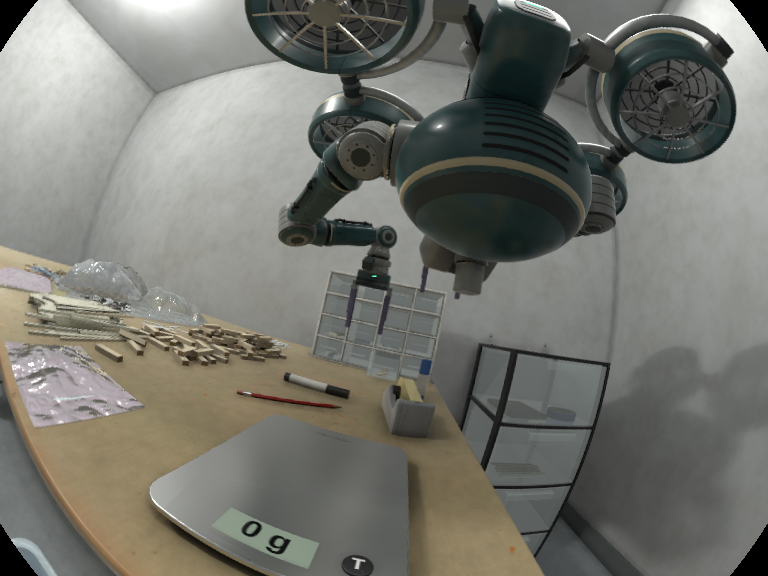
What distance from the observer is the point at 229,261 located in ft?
4.03

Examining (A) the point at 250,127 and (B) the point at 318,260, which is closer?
(B) the point at 318,260

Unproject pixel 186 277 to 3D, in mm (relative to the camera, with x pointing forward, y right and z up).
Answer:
(1239, -1104, 59)

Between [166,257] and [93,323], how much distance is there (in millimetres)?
1274

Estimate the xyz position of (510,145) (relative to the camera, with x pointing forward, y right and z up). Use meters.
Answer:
(0.218, 0.122, 0.138)

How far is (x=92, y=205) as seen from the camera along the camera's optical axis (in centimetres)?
139.1

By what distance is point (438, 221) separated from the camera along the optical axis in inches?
12.53

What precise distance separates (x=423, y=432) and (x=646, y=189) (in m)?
1.50

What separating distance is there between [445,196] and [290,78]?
1912 millimetres

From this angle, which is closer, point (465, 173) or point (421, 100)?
point (465, 173)

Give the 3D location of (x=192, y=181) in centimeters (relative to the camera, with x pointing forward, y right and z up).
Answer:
(134.0, -122.4, 68.0)

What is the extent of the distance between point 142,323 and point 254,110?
1562 mm

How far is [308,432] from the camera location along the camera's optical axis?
26.8 centimetres

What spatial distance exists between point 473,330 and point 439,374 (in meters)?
0.23

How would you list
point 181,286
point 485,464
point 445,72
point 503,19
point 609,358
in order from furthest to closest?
1. point 445,72
2. point 181,286
3. point 609,358
4. point 485,464
5. point 503,19

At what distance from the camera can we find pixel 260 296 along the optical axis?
3.899ft

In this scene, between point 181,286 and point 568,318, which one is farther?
point 181,286

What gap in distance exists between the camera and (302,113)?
134.4 cm

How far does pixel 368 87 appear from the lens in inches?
14.86

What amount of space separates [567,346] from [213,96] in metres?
2.89

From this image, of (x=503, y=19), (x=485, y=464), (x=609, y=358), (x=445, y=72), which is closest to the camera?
(x=503, y=19)

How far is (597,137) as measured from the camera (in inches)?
47.49

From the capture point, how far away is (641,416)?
0.68 meters
